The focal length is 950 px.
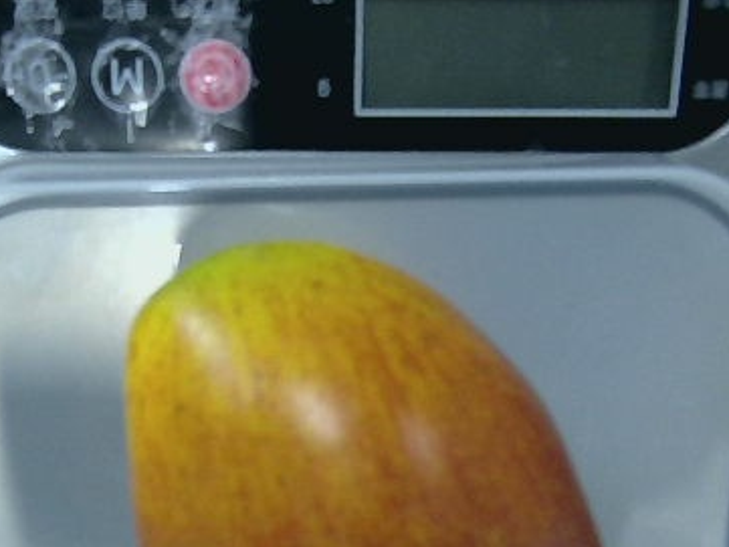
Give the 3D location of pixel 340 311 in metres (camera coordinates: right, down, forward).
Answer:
(-0.003, 0.005, 0.124)

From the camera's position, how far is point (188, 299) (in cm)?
12.6

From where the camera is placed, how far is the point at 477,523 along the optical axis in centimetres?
11.6

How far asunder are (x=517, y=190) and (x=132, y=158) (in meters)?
0.07

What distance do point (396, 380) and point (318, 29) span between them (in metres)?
0.07

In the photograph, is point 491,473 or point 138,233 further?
point 138,233

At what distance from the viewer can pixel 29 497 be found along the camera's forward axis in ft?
0.55

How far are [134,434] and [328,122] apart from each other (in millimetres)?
63

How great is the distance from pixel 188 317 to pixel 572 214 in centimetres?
7.3

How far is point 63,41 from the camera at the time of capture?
15.4cm

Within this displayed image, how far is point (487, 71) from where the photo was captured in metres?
0.16

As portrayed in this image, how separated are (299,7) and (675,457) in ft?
0.35

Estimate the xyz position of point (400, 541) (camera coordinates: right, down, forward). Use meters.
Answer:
(0.004, 0.032, 0.112)

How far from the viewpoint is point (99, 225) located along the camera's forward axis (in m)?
0.16

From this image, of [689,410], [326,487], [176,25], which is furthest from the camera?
[689,410]

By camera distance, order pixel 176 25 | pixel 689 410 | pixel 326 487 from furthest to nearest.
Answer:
pixel 689 410
pixel 176 25
pixel 326 487

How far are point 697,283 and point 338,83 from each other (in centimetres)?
7.2

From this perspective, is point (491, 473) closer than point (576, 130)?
Yes

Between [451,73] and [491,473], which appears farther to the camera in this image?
[451,73]

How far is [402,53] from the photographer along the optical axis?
0.521 feet

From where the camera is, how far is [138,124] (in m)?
0.16

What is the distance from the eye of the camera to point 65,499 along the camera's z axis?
0.550 feet

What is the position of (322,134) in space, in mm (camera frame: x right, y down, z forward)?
(-7, -23, 160)
